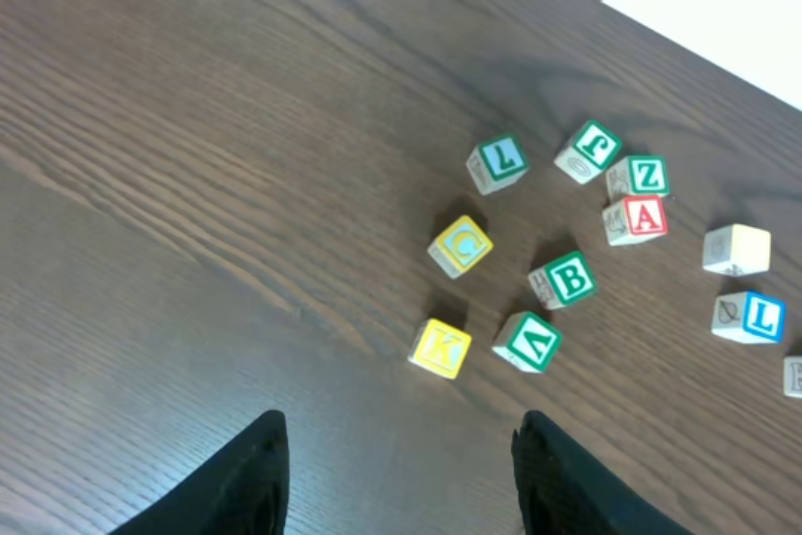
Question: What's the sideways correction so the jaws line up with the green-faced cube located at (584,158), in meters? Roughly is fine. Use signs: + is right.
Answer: 0.13

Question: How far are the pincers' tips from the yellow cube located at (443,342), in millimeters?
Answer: 218

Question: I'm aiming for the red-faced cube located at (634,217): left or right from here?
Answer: right

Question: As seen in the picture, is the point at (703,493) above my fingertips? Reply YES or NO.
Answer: NO

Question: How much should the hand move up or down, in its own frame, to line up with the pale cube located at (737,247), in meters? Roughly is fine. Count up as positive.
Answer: -0.07

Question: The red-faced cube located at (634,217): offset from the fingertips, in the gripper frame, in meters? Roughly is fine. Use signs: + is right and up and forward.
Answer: [0.17, -0.05, 0.25]

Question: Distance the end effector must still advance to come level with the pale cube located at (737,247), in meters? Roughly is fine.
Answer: 0.25

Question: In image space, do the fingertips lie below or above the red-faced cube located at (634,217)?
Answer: below

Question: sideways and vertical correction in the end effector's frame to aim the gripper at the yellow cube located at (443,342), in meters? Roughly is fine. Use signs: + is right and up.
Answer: [0.03, -0.11]

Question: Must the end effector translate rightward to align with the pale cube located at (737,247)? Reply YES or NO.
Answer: YES

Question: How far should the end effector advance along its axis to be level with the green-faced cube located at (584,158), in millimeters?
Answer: 279

